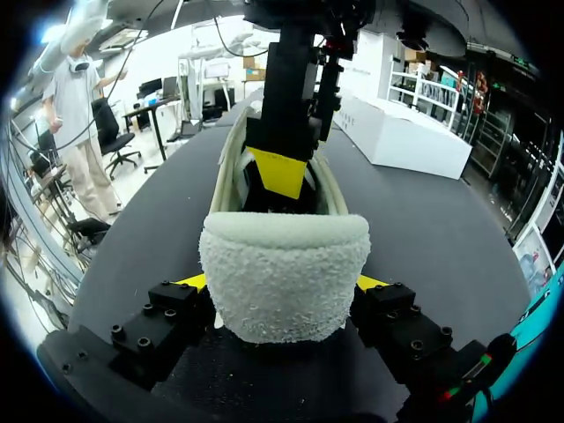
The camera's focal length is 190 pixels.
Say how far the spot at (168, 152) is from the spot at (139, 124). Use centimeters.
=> They're about 297.2 cm apart.
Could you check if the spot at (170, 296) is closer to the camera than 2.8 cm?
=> No
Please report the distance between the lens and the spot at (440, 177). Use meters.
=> It's about 0.308 m away.
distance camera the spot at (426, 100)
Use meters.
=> Roughly 2.236 m.
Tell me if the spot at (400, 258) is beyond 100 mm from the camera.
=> Yes
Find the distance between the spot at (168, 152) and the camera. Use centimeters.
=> Close to 160.6 cm.
